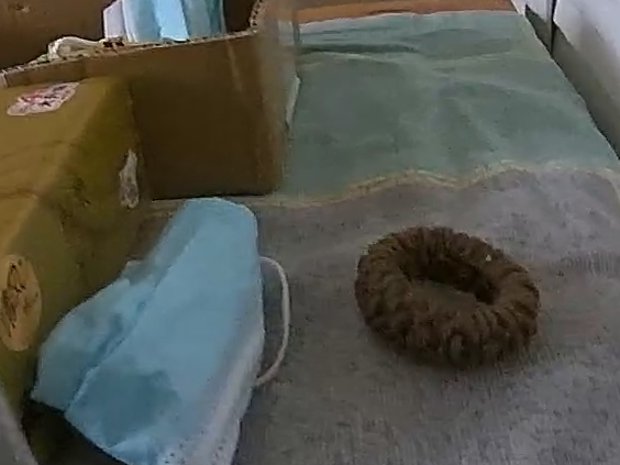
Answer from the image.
Prompt: In which direction, left or right, would the cardboard box near <214, 100> travel across the frame if it were taken away from the middle?
Response: Left.

Prompt: Measured horizontally, which is nearer the right border of the photo: the brown scrunchie or the light blue face mask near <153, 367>?
Response: The brown scrunchie.

Prompt: If a robot sorting these two by position mixed up its rule and ordered them right-to-left instead of left-to-right, which comes first, the brown scrunchie or the light blue face mask?
Response: The brown scrunchie.

